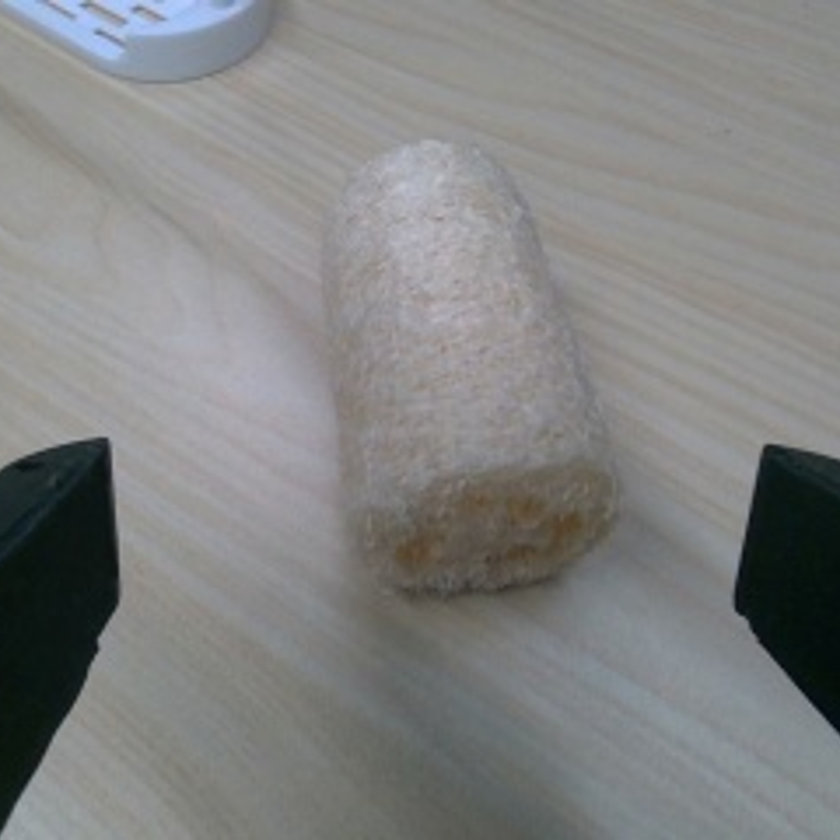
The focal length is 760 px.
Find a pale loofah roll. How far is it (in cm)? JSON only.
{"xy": [481, 484], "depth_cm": 11.7}
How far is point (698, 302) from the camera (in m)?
0.196
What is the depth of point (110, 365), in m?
0.186
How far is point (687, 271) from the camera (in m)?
0.202
